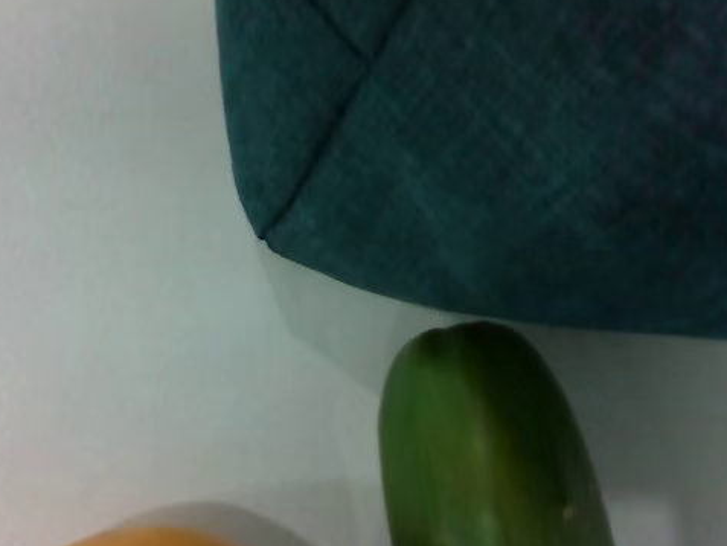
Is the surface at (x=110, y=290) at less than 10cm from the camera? Nope
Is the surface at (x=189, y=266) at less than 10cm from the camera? Nope
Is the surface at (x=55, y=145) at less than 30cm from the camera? Yep
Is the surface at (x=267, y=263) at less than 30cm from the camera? Yep
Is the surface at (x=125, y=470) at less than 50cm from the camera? Yep
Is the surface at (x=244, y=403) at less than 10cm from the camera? Nope
